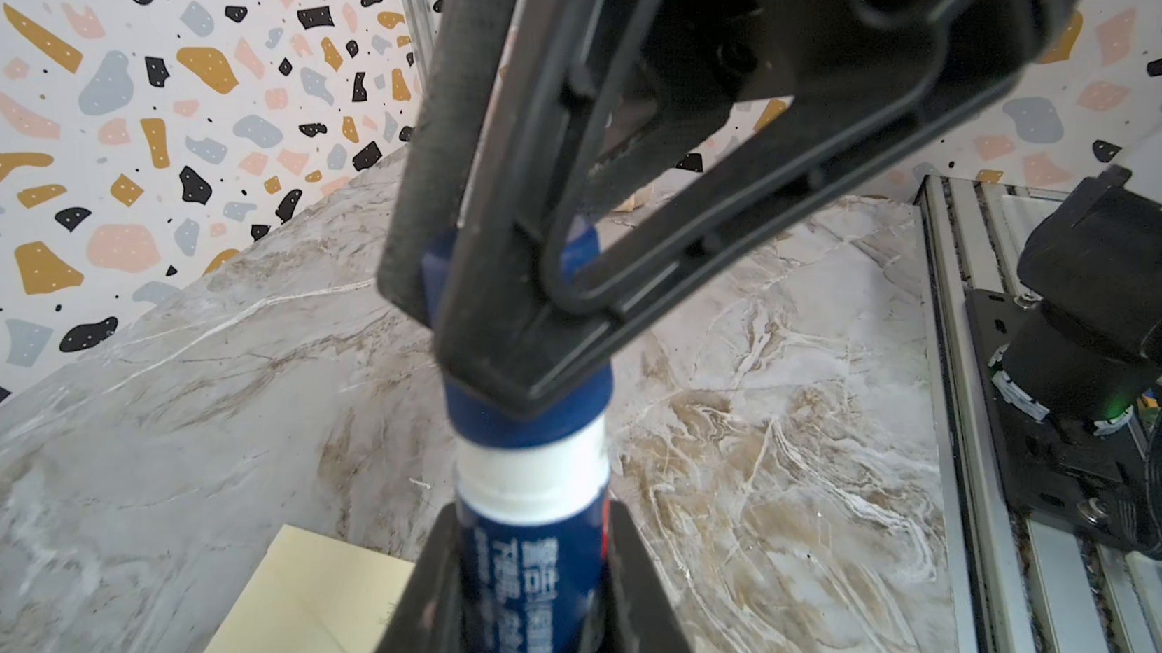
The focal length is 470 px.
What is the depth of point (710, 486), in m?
0.310
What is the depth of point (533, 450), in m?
0.065
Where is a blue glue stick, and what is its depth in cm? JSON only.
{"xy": [533, 467], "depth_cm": 6.6}
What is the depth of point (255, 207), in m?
0.614
